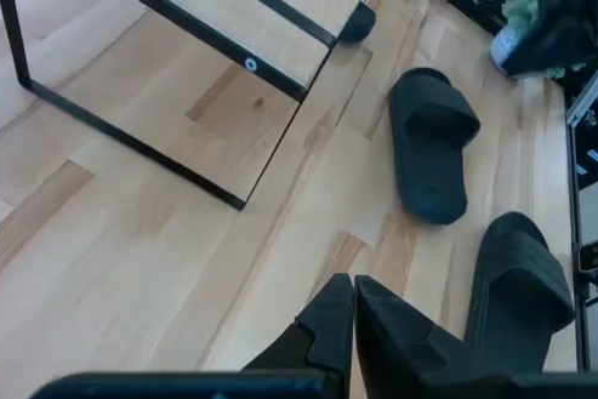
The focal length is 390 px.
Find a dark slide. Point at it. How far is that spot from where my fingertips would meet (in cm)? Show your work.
Where the fingertips would meet: pixel (354, 290), depth ≈ 11.0 cm
Dark slide: pixel (520, 297), depth ≈ 39.8 cm
Ahead = object depth - fingertip depth = 39.8 - 11.0 = 28.8 cm
Right of the fingertips ≈ 19.7 cm
Down from the fingertips ≈ 5.8 cm
Straight-line distance = √(ahead² + right² + down²) = √(28.8² + 19.7² + 5.8²) = 35.4 cm
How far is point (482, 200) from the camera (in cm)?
45.5
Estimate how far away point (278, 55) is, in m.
0.227
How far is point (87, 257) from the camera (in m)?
0.271
